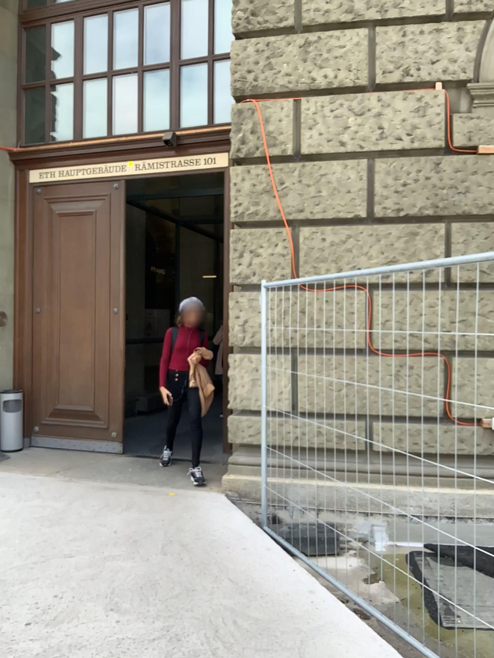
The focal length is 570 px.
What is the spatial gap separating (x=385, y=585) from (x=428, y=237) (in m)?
2.47

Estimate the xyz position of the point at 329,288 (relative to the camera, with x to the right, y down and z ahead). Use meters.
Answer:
(0.64, -0.31, 4.45)

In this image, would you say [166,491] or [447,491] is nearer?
[447,491]

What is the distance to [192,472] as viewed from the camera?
4.96 meters

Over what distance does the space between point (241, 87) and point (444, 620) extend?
4.02 metres

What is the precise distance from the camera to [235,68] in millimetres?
4651

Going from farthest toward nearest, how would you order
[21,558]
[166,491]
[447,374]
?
[166,491]
[447,374]
[21,558]

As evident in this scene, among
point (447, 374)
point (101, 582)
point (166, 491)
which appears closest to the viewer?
point (101, 582)

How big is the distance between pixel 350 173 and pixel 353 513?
103 inches

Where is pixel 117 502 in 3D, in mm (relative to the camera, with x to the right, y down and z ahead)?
(-980, 1318, 4370)

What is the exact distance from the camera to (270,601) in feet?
9.79

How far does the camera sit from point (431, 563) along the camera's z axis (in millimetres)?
3901

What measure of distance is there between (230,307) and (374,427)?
4.85ft

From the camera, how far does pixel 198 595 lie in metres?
3.03

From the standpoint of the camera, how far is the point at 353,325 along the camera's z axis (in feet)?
14.5

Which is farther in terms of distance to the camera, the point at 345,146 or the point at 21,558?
the point at 345,146

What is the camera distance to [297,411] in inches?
179

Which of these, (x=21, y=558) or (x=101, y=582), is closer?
(x=101, y=582)

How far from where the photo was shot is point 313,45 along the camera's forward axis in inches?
177

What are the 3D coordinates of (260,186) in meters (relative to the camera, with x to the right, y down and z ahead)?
(0.10, -1.14, 4.58)

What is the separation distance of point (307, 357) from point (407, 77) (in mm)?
2304

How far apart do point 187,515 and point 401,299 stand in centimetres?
223

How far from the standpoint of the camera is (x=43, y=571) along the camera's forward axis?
10.7ft
